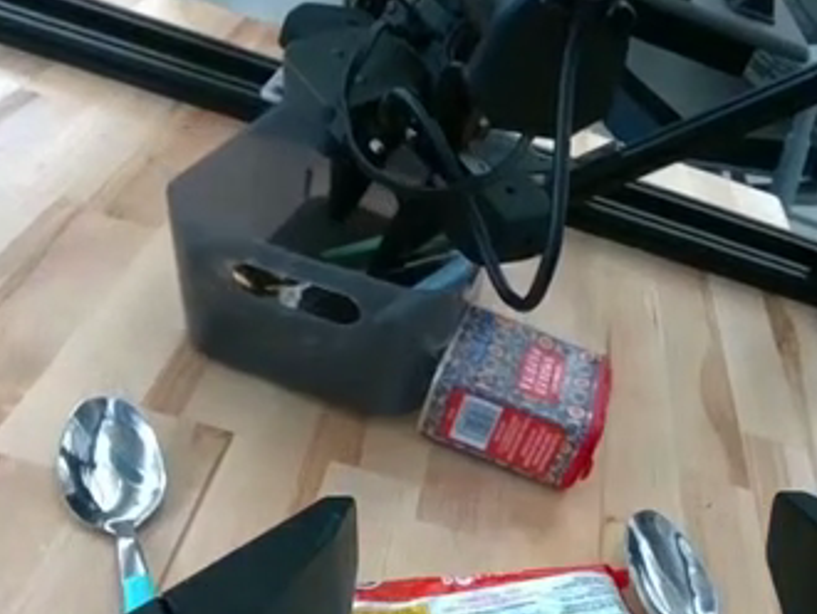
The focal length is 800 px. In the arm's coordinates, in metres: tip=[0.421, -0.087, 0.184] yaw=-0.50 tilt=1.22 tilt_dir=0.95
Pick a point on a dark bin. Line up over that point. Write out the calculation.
Dark bin: at (300, 305)
Going straight down, the gripper lands: below the picture
Offset right in the picture ≈ -0.054 m
Offset up in the picture ≈ 0.222 m
Picture right, in the arm's axes = (cos(yaw), sin(yaw)) = (cos(-0.50), sin(-0.50)) = (0.878, -0.479)
Picture up, in the arm's axes = (-sin(yaw), cos(yaw)) = (0.479, 0.878)
Move = offset right × picture right + offset up × picture up = -0.054 × (0.878, -0.479) + 0.222 × (0.479, 0.878) = (0.059, 0.221) m
Target = tip + move = (0.421, -0.087) + (0.059, 0.221) = (0.480, 0.134) m
Length of the move = √(0.059² + 0.221²) = 0.229 m
Lined up to begin with (within 0.02 m)? 0.229 ≥ 0.02, so no
